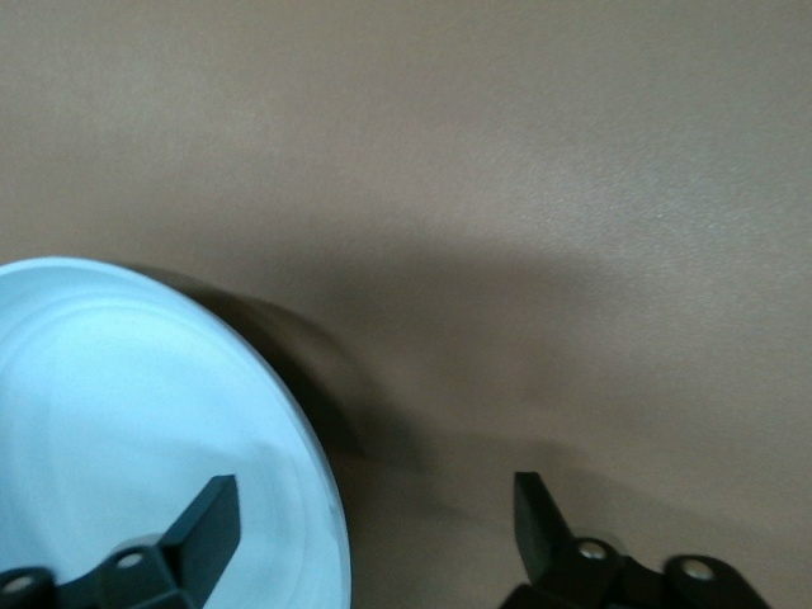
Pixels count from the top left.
lateral delta fingertips to the blue plate at (128, 407)
A rough figure will do. Say it as you would aloud.
four inches to the left
Going 0.6 inches along the direction the fingers point: short of the blue plate at (128, 407) still?
yep
